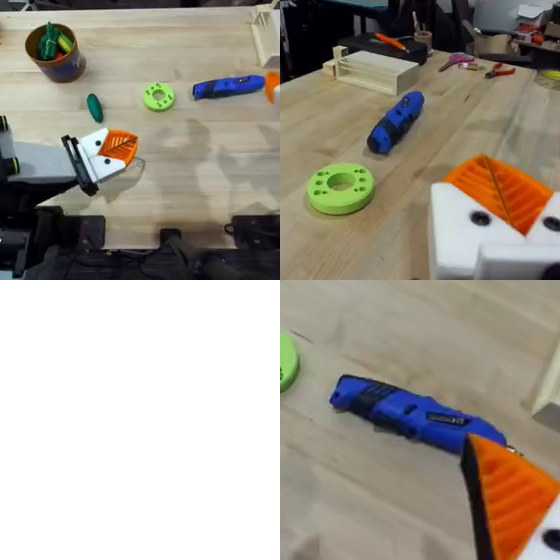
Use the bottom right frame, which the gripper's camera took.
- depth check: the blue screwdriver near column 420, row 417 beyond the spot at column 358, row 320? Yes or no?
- No.
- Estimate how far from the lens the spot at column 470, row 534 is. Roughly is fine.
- 50 centimeters.
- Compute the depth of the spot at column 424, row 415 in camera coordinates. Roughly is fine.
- 49 centimeters.
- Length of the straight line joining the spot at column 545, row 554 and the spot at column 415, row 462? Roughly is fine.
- 39 centimeters.
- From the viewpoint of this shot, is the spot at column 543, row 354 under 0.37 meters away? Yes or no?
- No.
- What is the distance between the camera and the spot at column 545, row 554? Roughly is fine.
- 13 centimeters.
